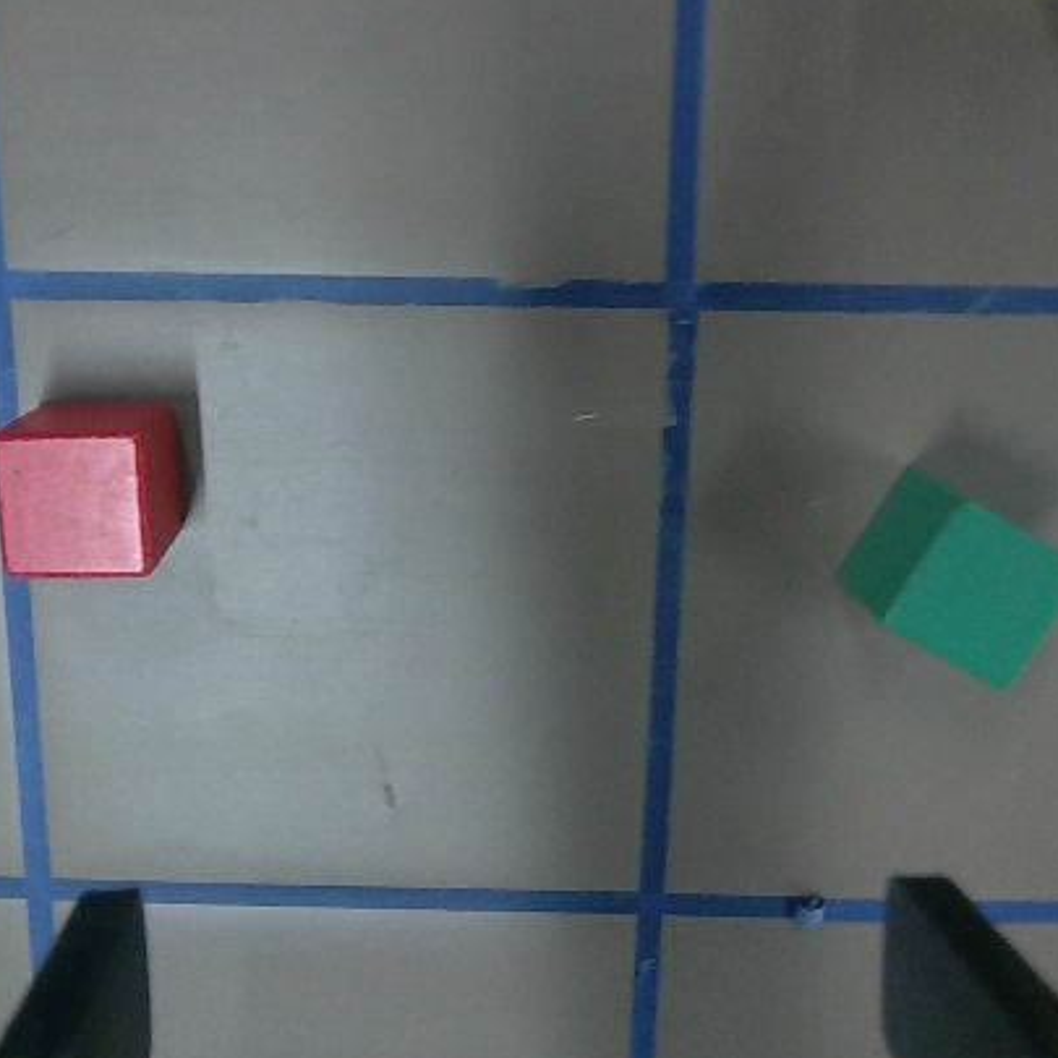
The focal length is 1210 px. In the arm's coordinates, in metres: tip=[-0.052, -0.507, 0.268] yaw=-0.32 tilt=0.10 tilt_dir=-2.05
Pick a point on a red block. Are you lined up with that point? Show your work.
Red block: pixel (87, 476)
Going straight down, the gripper lands at: (462, 475)
Offset right in the picture ≈ -0.119 m
Offset up in the picture ≈ 0.013 m
Picture right, in the arm's axes = (cos(yaw), sin(yaw)) = (cos(-0.32), sin(-0.32)) = (0.949, -0.315)
Picture up, in the arm's axes = (-sin(yaw), cos(yaw)) = (0.315, 0.949)
Move = offset right × picture right + offset up × picture up = -0.119 × (0.949, -0.315) + 0.013 × (0.315, 0.949) = (-0.109, 0.050) m
Target = tip + move = (-0.052, -0.507) + (-0.109, 0.050) = (-0.161, -0.457) m
Distance to move = √((-0.109)² + 0.050²) = 0.120 m
Lined up (within 0.02 m)? 0.120 ≥ 0.02, so no
